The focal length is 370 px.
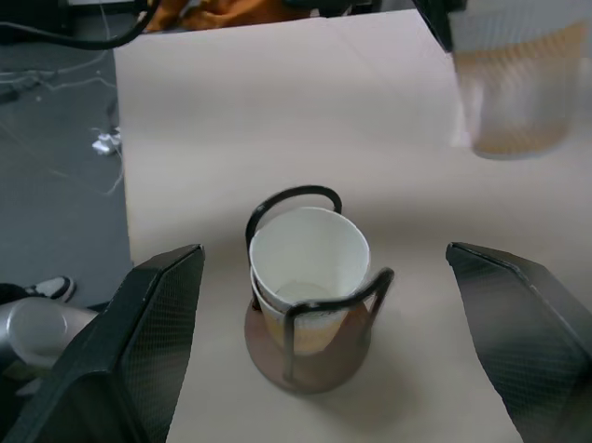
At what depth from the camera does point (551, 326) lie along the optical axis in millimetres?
64

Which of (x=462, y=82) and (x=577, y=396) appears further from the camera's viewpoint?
(x=462, y=82)

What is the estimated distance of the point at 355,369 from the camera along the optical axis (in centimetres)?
27.8

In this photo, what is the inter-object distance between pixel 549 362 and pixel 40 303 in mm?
473

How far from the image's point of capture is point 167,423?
7.1cm

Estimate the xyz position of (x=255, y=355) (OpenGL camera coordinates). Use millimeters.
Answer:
(-31, -103, -283)

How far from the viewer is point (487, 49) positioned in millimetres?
197

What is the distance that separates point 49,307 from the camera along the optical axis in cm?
40.3

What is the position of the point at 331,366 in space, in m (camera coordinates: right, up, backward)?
(0.027, -0.110, -0.278)

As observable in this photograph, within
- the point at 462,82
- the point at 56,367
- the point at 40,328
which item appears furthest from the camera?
the point at 40,328

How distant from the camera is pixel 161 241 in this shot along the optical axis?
354mm

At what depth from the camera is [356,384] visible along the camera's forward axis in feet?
0.896

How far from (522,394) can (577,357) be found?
0.055 ft

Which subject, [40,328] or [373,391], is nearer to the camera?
[373,391]

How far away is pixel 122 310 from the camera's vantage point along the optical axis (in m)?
0.065

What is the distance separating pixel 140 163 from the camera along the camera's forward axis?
42.5 centimetres

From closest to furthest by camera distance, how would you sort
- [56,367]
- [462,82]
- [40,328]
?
1. [56,367]
2. [462,82]
3. [40,328]

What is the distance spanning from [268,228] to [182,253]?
0.141 meters

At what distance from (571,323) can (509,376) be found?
0.065ft

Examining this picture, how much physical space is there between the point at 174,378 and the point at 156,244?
29.7cm

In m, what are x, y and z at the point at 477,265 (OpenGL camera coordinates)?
(0.044, -0.011, -0.088)

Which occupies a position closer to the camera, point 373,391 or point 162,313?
point 162,313
